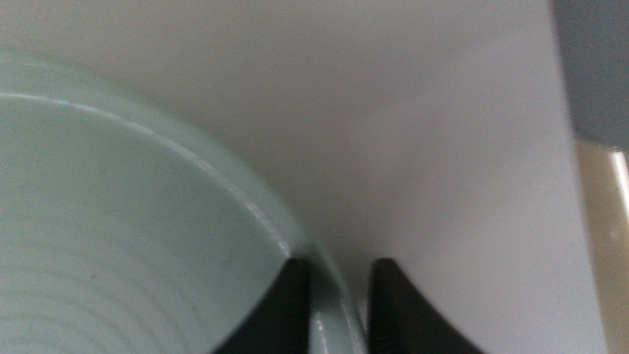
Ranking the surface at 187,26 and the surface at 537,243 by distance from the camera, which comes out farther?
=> The surface at 537,243
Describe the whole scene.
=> A round, pale green dish-like object with fine curved ridges fills the left side, next to a smooth whitish surface. Two dark, blurry tips reach in from the bottom near its rim. At the right edge there is a dark grey area above a shiny tan strip.
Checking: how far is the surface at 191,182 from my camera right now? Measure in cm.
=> 12.1 centimeters
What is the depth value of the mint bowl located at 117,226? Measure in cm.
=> 12.2 centimeters
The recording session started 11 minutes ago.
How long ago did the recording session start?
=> It started 11 minutes ago.
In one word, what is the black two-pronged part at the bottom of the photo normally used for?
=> Gripping
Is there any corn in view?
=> No, there's no corn.
